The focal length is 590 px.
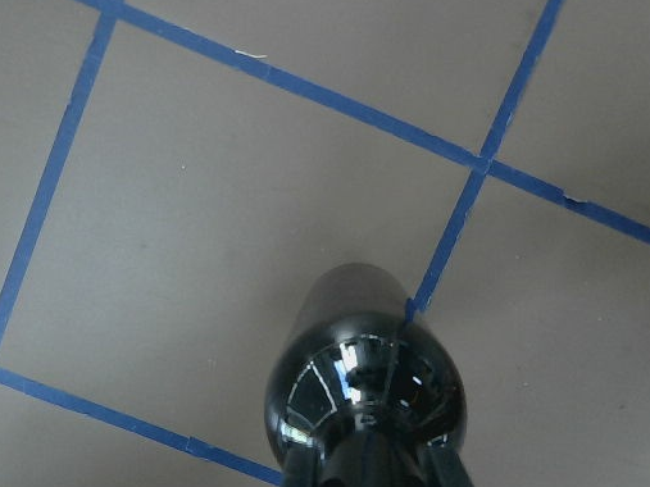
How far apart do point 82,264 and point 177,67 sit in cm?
13.4

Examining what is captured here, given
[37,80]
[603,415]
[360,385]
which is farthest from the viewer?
[603,415]

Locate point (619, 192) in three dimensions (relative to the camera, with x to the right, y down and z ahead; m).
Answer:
(0.183, -0.031, 0.370)

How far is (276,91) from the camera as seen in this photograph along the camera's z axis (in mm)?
360

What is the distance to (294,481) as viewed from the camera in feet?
0.446

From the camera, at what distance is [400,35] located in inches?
14.09

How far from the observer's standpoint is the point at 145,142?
361mm

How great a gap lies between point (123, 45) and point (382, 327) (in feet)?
0.828

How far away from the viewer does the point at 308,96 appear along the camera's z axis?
36.0 cm

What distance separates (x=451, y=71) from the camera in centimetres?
36.0

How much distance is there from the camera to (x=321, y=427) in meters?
0.185

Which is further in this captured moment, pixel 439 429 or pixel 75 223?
pixel 75 223

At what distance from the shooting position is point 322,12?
0.356 meters

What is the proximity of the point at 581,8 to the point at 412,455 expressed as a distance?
30.8 cm

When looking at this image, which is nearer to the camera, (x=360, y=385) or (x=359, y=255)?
(x=360, y=385)

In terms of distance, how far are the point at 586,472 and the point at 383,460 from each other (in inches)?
11.93

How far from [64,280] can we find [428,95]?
0.251 m

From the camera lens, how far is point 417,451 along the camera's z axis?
0.169 meters

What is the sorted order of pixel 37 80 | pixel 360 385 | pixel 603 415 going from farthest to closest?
pixel 603 415, pixel 37 80, pixel 360 385

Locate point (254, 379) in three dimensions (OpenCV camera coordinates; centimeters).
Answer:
(-4.5, 8.8, 37.7)

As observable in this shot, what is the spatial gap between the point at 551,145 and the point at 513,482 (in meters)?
0.220

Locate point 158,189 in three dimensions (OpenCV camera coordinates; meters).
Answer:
(-0.102, -0.033, 0.364)
